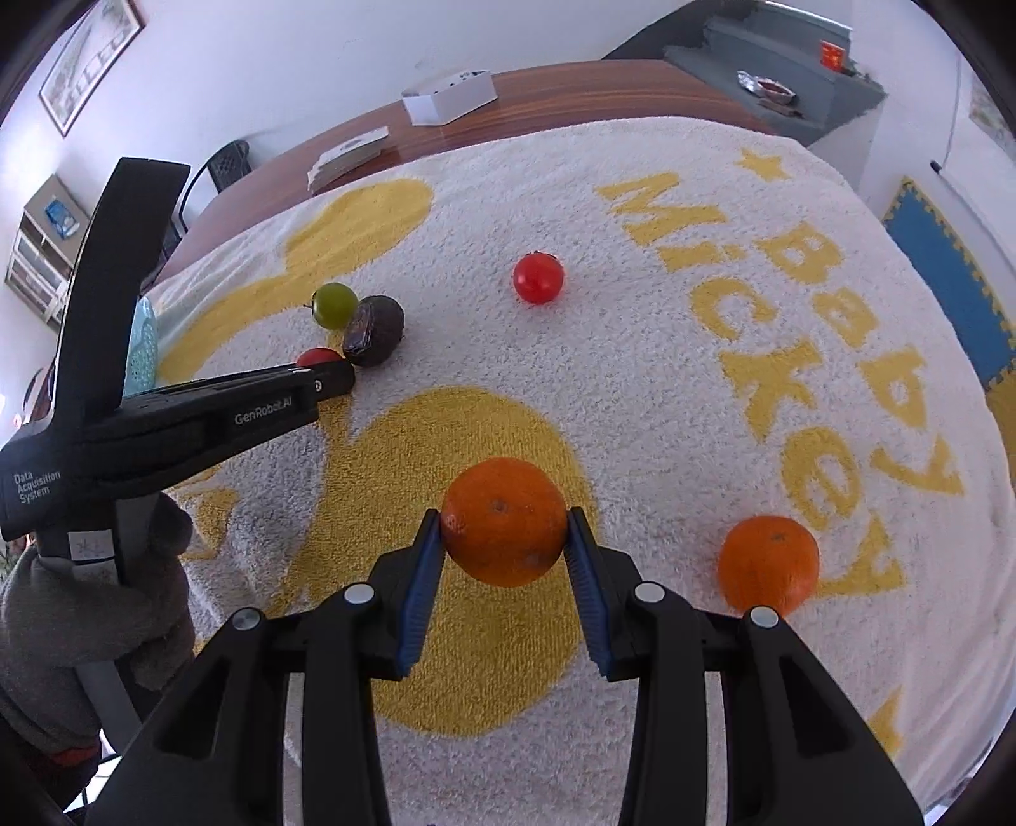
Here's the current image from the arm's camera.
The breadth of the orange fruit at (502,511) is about 1.4 inches.
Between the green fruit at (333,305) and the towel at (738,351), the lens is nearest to the towel.
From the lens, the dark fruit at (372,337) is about 7.4 inches away.
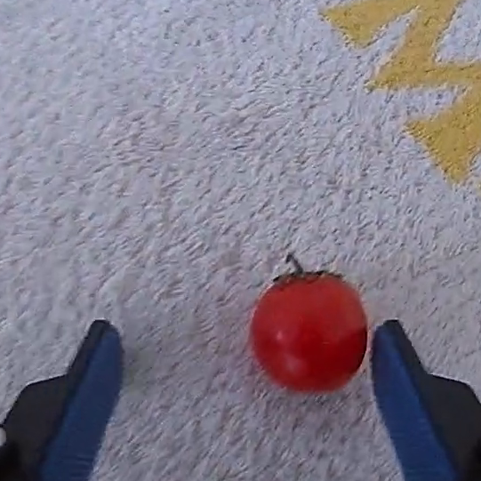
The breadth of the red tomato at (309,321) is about 1.0 inches.
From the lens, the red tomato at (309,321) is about 4.4 inches away.
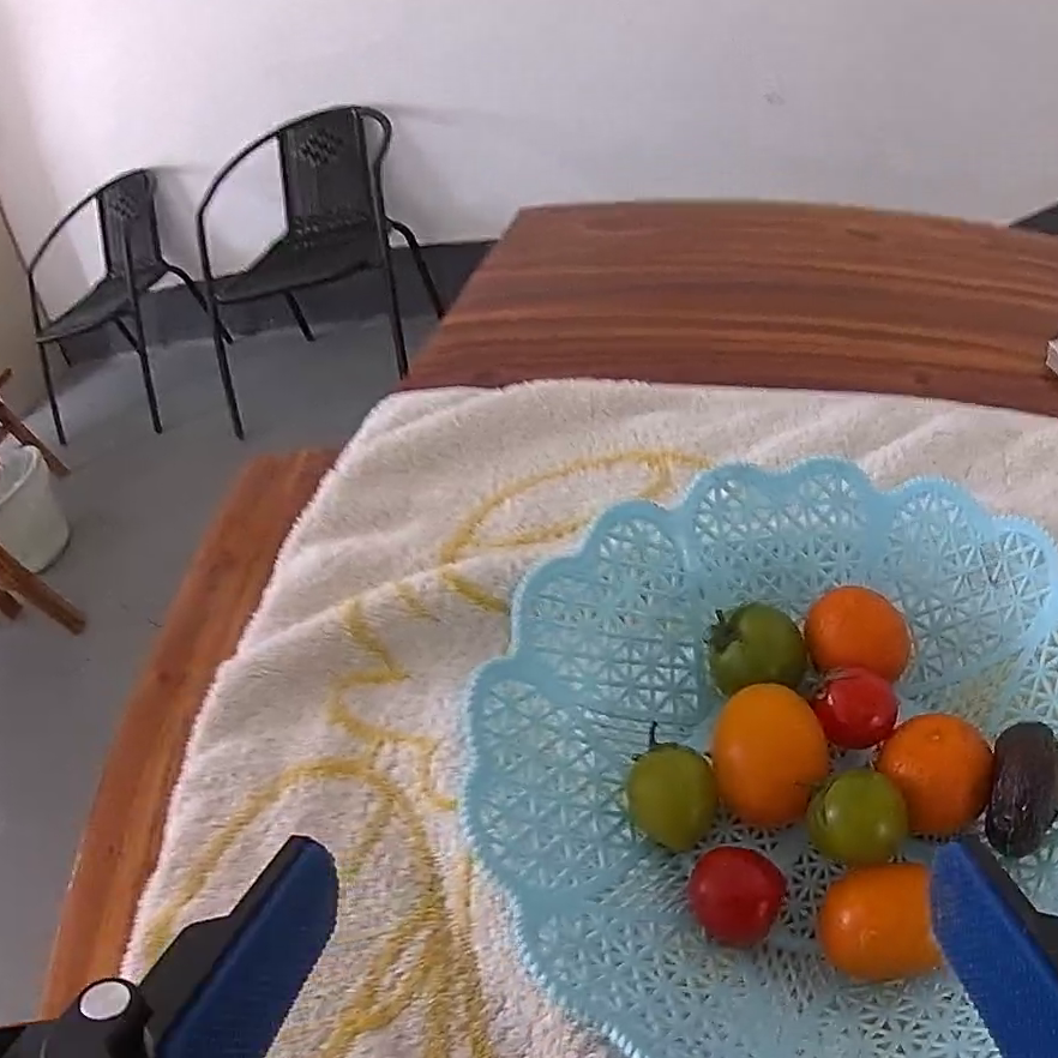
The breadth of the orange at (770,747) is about 1.4 inches.
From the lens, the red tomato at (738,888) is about 7.6 inches away.
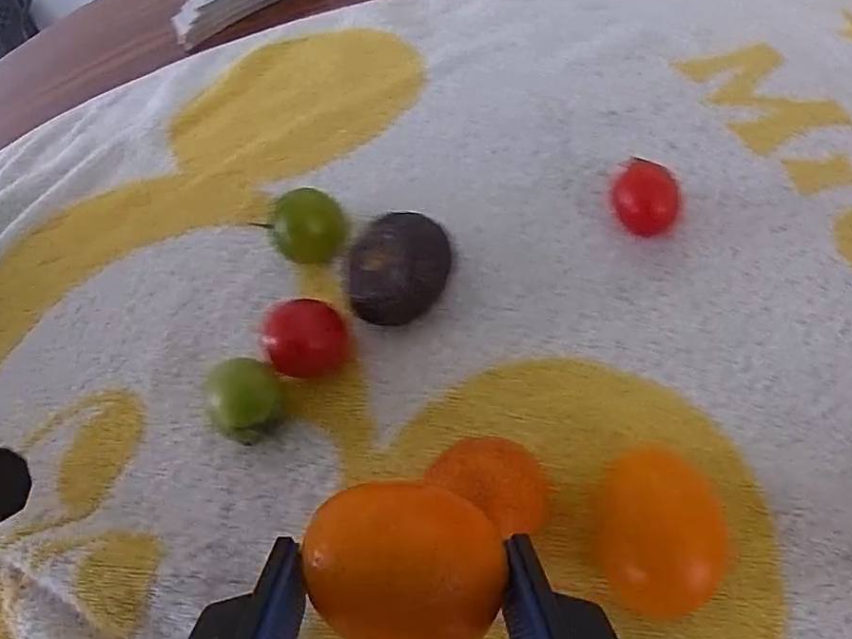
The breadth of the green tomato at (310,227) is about 1.2 inches.
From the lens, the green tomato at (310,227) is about 8.2 inches away.
